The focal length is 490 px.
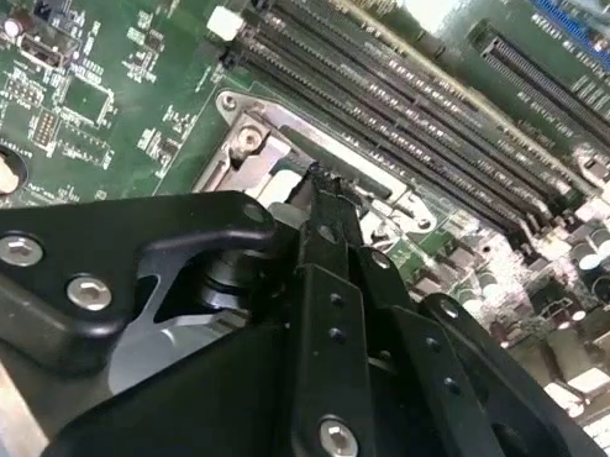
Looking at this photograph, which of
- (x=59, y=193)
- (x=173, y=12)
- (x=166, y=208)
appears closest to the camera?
(x=166, y=208)

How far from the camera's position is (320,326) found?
0.083m

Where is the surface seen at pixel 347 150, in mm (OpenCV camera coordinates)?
(16, -30, 186)

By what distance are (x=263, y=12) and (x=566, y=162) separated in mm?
124

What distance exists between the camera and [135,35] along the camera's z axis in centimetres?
16.4

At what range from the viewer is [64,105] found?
0.180 metres

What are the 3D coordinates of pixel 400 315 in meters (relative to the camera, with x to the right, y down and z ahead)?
(0.019, 0.017, 0.099)

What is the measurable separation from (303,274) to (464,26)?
0.110m

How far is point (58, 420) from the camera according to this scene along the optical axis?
0.202 feet

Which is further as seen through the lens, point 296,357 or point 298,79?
point 298,79

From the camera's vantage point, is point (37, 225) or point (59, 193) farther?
point (59, 193)

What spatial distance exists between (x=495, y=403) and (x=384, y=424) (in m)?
0.033

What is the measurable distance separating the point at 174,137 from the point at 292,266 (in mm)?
99

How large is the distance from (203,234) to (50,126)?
0.126 meters

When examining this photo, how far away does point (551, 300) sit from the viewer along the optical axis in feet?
0.733

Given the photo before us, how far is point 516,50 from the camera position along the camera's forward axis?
0.156 metres

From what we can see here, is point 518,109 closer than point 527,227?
Yes

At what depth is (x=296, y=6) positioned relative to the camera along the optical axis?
15.4cm

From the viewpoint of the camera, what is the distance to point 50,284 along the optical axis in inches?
2.62

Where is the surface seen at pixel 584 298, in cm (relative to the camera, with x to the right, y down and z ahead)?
(12.9, 3.2, 22.9)

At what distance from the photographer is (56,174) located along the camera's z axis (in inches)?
7.83

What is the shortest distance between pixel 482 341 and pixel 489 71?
10.0 centimetres

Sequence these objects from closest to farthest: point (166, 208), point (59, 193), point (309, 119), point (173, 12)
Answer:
point (166, 208) < point (173, 12) < point (309, 119) < point (59, 193)
